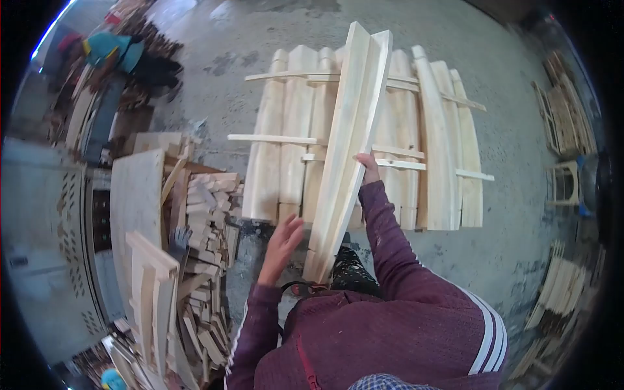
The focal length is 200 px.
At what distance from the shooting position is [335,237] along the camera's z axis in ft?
1.40

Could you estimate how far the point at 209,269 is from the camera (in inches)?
34.20

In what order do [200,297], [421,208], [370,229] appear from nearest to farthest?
[370,229]
[421,208]
[200,297]

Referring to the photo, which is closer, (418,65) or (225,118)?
(418,65)

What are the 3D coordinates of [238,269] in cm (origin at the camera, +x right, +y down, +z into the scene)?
(-50.1, 54.5, 136.8)

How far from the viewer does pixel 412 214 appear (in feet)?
2.02

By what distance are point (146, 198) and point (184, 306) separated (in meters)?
0.60

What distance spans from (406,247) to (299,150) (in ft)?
1.49

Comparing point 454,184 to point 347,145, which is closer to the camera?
point 347,145

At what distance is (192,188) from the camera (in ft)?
3.00

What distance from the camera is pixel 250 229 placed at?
1.37 metres

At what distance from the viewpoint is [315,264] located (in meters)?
0.43

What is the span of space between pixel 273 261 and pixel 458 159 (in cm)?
72.5

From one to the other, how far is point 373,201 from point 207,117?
154.5 centimetres

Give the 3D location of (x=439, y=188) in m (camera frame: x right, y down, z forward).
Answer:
(0.414, -0.025, 0.518)

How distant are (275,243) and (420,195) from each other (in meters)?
0.53

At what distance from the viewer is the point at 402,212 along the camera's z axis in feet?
2.08

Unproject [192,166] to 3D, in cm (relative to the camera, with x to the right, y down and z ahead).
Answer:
(-56.8, -15.4, 87.9)

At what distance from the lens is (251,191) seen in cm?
66.2

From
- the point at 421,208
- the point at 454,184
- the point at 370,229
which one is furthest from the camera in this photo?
the point at 421,208

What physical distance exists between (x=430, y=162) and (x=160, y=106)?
221.1 cm

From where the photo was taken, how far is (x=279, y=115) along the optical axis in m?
0.69

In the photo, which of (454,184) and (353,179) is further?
(454,184)
